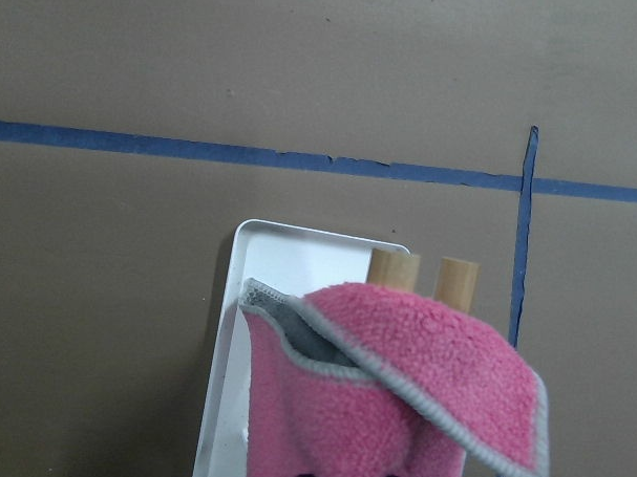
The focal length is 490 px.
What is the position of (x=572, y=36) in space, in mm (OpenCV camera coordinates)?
(168, -134, 326)

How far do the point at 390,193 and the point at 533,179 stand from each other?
10.3 centimetres

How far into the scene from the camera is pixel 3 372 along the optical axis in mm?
246

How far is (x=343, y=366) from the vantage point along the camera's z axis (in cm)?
12.5

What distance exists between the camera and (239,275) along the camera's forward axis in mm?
274

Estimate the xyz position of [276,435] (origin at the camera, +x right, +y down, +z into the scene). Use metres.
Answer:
(-0.012, 0.057, 0.140)

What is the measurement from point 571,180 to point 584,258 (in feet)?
0.18

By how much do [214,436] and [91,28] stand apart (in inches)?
8.96

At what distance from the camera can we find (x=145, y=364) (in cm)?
26.4

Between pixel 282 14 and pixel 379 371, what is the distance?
0.732 ft

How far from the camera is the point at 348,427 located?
120 mm

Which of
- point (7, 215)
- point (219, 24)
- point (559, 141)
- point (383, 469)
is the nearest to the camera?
point (383, 469)

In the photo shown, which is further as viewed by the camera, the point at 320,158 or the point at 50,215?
the point at 320,158

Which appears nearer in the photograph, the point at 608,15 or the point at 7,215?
the point at 7,215

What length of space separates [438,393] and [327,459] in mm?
32

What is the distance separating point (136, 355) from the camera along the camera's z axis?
26.3 cm

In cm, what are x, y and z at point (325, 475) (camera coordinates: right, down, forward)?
(0.2, 6.0, 12.2)

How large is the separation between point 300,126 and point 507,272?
0.544ft

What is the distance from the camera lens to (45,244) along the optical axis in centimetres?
24.8

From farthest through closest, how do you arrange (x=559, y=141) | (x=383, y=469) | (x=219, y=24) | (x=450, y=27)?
(x=559, y=141) > (x=450, y=27) > (x=219, y=24) > (x=383, y=469)

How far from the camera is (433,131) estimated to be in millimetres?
303

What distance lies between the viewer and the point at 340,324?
127 mm
